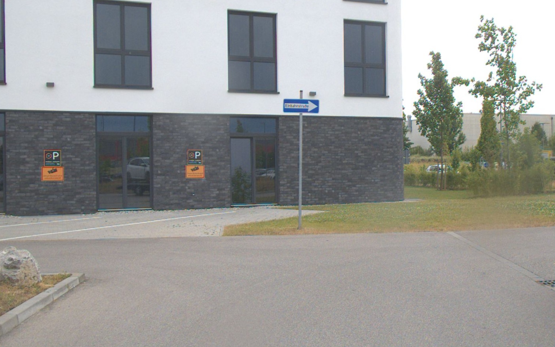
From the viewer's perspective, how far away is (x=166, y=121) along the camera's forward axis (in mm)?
20075

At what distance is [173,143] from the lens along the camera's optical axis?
66.1 ft

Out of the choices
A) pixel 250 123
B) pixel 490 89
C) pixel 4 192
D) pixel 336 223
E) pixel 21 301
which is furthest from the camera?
pixel 490 89

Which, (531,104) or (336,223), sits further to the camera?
(531,104)

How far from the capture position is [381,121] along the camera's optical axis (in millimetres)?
22388

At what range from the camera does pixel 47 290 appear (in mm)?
7406

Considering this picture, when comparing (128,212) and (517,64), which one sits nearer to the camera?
(128,212)

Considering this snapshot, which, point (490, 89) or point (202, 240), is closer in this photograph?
point (202, 240)

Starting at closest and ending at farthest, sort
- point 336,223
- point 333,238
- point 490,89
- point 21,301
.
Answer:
point 21,301 → point 333,238 → point 336,223 → point 490,89

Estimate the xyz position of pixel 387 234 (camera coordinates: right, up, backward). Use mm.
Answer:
(2283, -1204, -13056)

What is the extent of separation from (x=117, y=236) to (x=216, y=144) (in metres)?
7.60

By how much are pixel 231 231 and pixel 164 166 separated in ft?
22.6

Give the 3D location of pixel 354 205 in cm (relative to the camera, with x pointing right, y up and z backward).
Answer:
(248, -99, -2039)

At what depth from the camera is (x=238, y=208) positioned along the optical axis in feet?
68.1

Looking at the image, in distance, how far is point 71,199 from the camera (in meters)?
19.3

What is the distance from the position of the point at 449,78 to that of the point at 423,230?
19.1 meters

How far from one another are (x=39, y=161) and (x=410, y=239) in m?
11.7

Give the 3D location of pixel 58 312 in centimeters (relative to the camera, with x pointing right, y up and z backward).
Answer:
(-223, -135, -668)

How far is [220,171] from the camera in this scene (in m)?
20.6

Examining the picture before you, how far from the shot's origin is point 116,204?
65.8 feet

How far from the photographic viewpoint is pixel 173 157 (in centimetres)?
2014

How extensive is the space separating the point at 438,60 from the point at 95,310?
27765 millimetres

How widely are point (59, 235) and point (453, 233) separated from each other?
27.3ft
